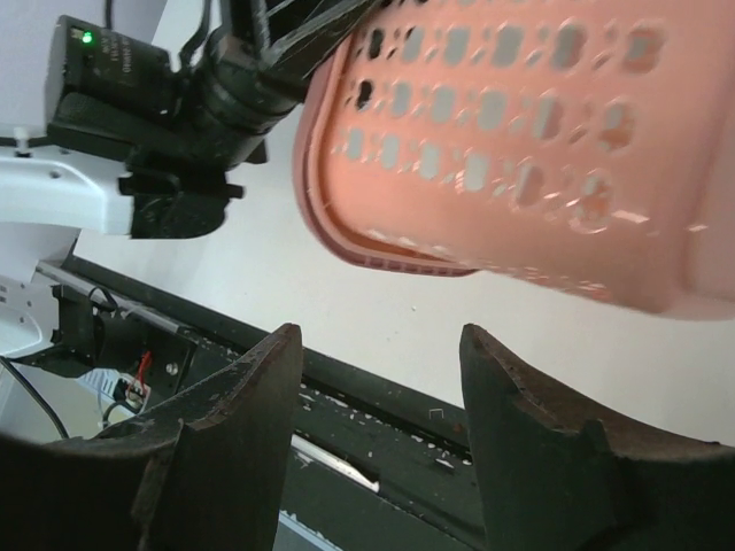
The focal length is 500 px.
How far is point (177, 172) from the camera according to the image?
12.49 inches

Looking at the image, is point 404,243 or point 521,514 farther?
point 404,243

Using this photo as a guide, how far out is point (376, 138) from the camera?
0.199 metres

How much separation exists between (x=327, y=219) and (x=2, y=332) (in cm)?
39.6

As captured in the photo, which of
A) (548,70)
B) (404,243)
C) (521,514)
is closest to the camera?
(521,514)

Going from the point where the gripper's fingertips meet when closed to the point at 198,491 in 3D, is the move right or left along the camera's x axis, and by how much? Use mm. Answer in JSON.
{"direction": "left", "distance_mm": 27}

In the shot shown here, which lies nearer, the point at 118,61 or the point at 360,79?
the point at 360,79

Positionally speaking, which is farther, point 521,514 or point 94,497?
point 521,514

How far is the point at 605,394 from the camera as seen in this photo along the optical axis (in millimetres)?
366

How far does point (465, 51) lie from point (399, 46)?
33 millimetres

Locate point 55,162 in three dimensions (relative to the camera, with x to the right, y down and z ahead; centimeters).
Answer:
(-18.7, -6.8, 30.1)

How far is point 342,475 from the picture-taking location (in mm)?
461

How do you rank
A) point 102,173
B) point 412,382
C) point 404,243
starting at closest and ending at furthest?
point 404,243 < point 102,173 < point 412,382

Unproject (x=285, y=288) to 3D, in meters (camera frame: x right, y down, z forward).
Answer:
(-0.090, 0.015, 0.547)

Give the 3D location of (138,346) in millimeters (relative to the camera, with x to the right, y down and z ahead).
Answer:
(-280, 86, 613)

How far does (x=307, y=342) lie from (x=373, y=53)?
1.177ft

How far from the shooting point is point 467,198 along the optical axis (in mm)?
168

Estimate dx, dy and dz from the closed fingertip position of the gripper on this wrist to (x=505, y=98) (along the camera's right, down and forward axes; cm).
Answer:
(4.1, -7.5, 1.0)

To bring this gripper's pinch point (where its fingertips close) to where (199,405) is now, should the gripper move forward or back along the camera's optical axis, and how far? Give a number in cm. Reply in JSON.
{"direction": "back", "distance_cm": 6.3}

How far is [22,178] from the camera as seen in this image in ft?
0.979

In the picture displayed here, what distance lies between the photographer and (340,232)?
0.756ft

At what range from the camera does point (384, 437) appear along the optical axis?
1.473ft

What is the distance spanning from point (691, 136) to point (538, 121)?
0.043 m

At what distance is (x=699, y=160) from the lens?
4.92 inches

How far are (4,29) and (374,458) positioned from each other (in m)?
0.764

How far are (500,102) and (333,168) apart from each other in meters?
0.082

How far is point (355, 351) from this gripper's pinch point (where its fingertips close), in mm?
341
